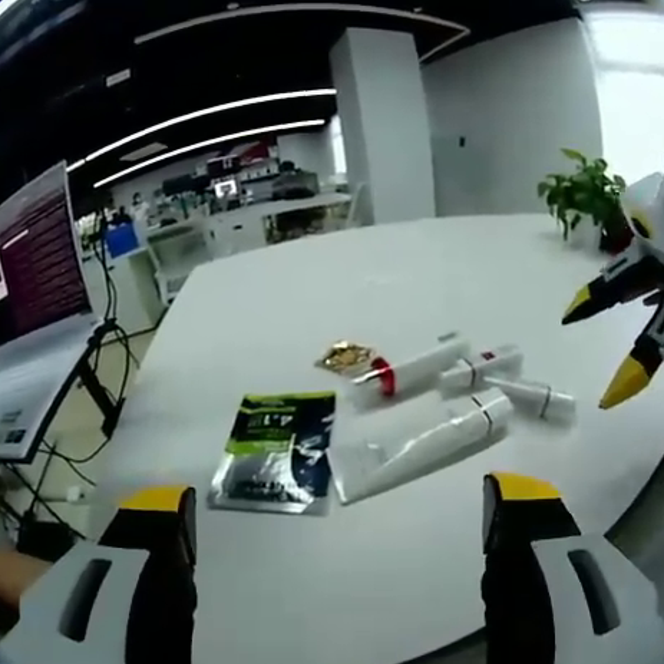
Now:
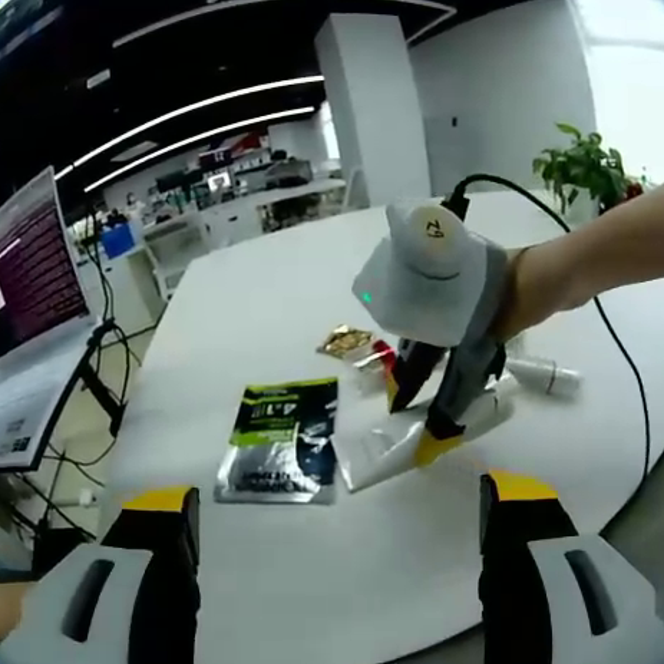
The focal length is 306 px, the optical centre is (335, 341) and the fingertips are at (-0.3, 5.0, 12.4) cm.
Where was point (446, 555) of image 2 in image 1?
[445, 565]
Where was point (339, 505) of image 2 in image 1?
[332, 516]
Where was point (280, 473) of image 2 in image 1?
[274, 483]
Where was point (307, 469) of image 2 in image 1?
[301, 480]
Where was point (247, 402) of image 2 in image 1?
[244, 411]
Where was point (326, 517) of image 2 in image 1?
[320, 527]
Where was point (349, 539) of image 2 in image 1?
[344, 549]
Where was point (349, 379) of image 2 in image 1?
[346, 394]
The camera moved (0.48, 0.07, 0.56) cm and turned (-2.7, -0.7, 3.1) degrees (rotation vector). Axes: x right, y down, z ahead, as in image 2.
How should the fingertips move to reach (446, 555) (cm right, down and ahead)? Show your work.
Same point in image 1: (445, 565)
Lens distortion: too large to triangulate
Estimated depth ≈ 17.6 cm
Right of the camera ≈ 8.3 cm
Down from the camera ≈ 16.0 cm
Offset = (right, down, depth) - fingertips = (8.3, 16.0, 17.6) - (-0.3, 5.0, 12.4) = (8.6, 11.0, 5.2) cm
Between the fingers? no
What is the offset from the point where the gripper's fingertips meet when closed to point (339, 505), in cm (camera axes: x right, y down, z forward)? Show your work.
Same point in image 1: (332, 516)
Lens distortion: too large to triangulate
Estimated depth ≈ 23.2 cm
Right of the camera ≈ 0.3 cm
Down from the camera ≈ 13.9 cm
Offset = (right, down, depth) - fingertips = (0.3, 13.9, 23.2) - (-0.3, 5.0, 12.4) = (0.6, 8.9, 10.8) cm
Between the fingers? no
